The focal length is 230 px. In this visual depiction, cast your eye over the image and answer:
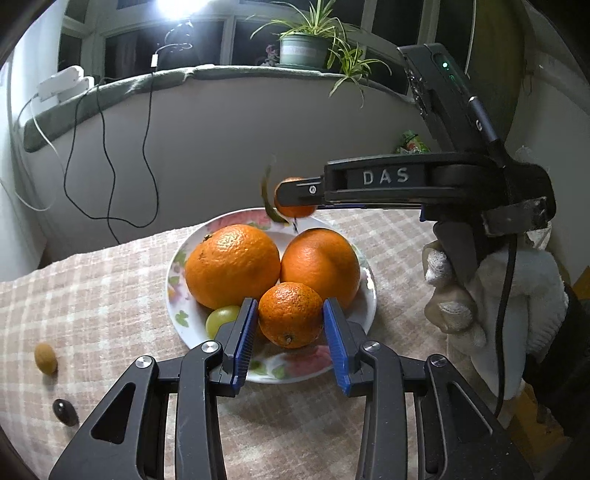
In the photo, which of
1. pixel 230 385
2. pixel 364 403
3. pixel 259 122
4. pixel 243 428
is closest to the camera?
pixel 230 385

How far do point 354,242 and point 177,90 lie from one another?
0.440 metres

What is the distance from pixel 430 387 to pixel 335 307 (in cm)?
6.1

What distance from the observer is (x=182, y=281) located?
0.171 meters

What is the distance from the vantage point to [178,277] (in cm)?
17.1

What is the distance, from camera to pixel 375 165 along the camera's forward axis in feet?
0.292

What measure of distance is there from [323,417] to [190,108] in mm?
535

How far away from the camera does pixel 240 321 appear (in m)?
0.097

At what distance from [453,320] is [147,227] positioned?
24.26 inches

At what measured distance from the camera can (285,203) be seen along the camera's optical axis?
0.542ft

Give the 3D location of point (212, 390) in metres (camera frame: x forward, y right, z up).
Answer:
(0.061, -0.026, -0.048)

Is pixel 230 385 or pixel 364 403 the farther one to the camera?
pixel 364 403

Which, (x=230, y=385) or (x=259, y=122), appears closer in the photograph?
(x=230, y=385)

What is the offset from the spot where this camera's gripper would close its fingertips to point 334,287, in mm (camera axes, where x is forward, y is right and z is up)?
(20, 30, 7)

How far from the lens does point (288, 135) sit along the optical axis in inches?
21.02

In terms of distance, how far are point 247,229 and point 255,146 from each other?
1.391ft

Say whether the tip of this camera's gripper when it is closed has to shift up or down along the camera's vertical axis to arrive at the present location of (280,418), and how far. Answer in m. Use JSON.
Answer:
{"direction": "down", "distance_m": 0.089}

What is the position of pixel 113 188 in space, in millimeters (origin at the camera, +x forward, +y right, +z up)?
(381, -396, 126)

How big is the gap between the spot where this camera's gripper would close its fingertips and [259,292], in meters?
0.028

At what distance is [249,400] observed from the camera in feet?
0.444

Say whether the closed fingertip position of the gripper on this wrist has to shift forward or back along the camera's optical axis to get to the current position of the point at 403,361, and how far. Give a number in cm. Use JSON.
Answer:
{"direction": "back", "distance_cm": 6.1}

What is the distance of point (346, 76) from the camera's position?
0.381 m

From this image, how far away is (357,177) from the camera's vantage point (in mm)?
97

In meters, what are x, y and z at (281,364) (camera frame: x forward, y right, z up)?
(0.137, -0.006, -0.080)

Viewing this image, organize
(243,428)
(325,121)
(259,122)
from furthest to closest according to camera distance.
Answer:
(325,121) → (259,122) → (243,428)

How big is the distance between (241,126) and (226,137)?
4.3 cm
